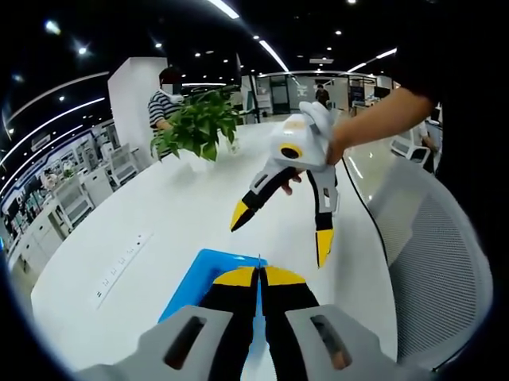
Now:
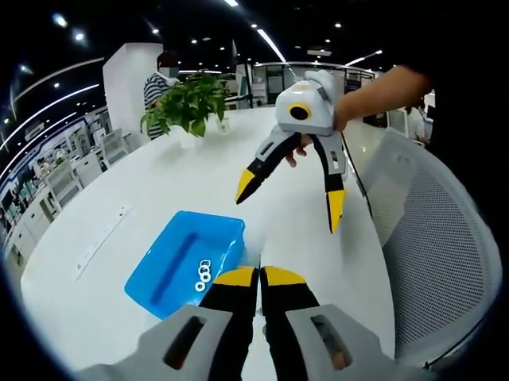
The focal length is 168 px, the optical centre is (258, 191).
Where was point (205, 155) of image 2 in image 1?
[218, 180]
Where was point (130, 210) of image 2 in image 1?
[148, 239]
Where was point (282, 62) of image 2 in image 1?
[285, 72]
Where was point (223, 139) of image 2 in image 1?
[233, 160]
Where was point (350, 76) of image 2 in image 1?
[353, 82]
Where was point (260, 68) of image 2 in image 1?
[264, 79]
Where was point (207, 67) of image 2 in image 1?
[212, 79]
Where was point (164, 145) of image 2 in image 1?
[174, 168]
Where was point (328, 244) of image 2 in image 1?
[341, 273]
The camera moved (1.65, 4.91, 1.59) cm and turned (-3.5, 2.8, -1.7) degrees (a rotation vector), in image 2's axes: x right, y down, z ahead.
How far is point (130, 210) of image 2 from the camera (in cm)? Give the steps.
In image 1: (148, 239)
Lens distortion: too large to triangulate
Depth by eye ≈ 35.5 cm
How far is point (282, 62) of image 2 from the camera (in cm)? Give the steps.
In image 1: (285, 72)
Lens distortion: too large to triangulate
Depth by eye ≈ 458.6 cm
